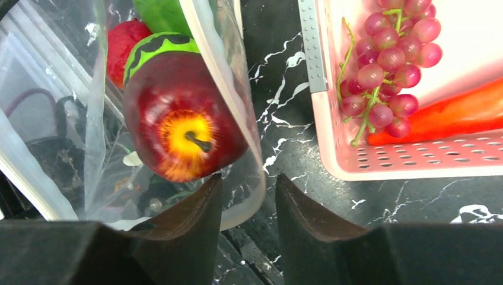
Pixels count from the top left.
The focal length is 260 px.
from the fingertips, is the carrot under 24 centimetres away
yes
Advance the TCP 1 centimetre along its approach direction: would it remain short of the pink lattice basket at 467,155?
yes
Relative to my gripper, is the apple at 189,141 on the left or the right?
left
